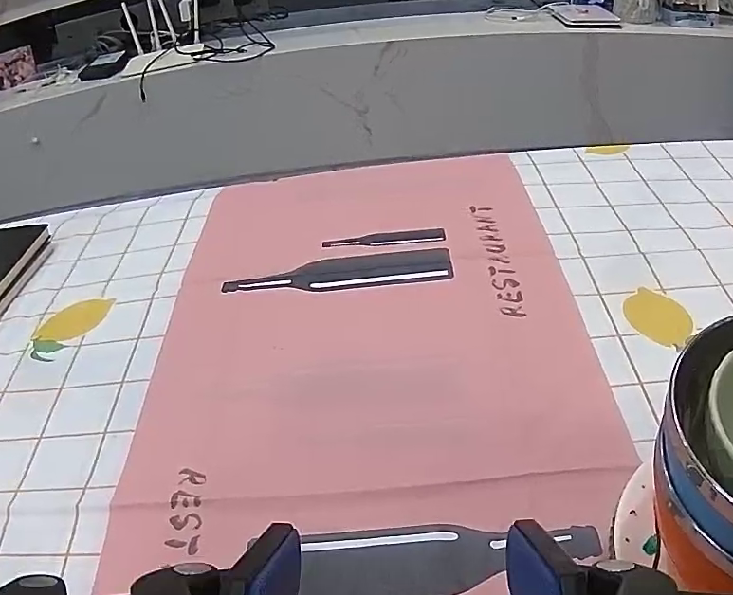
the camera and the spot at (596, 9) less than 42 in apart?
no
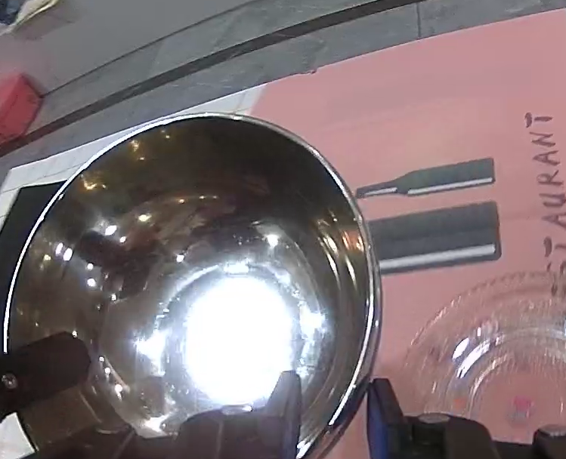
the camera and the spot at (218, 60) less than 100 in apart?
yes
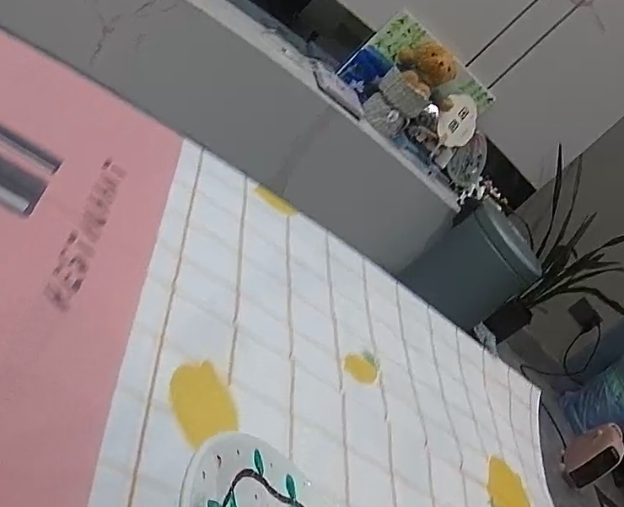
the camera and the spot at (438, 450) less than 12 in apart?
no
